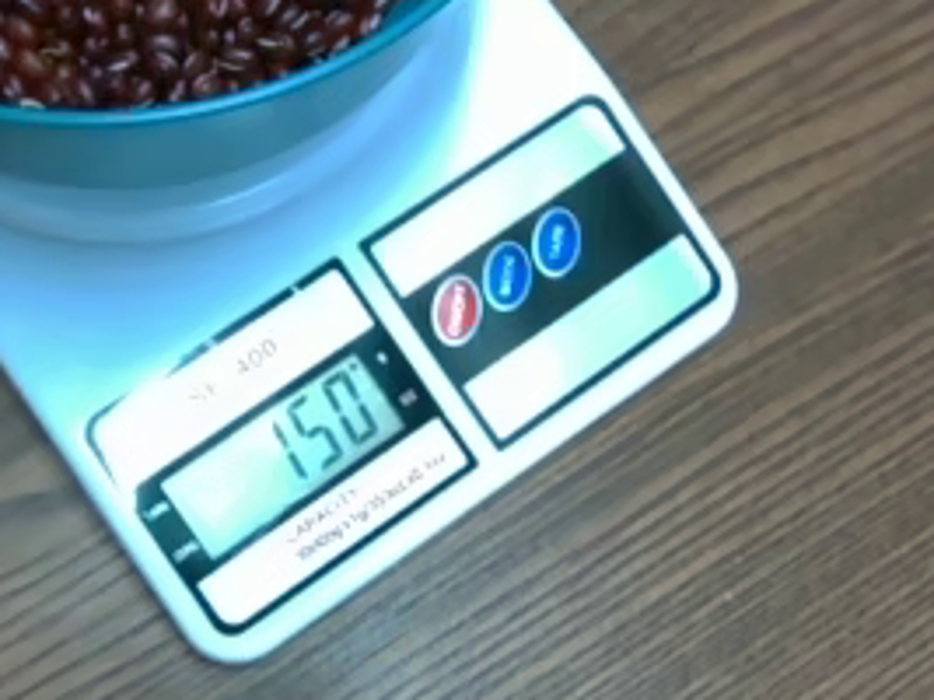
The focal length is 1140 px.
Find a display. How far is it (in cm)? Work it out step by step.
Location: (337, 418)
Endpoints: (185, 524), (379, 387)
Size in the image = √((379 - 185)² + (524 - 387)²) = 237 px
Physical size ≈ 5.2 cm
Depth = focal length · physical size / size in the image = 1140 · 5.2 / 237 = 25.0 cm
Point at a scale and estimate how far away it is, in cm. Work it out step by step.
Location: (313, 337)
Endpoints: (19, 389), (560, 21)
Size in the image = √((560 - 19)² + (389 - 21)²) = 654 px
Physical size ≈ 15.0 cm
Depth = focal length · physical size / size in the image = 1140 · 15.0 / 654 = 26.1 cm
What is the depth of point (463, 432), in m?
0.252
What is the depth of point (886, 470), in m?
0.275
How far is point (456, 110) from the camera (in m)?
0.256
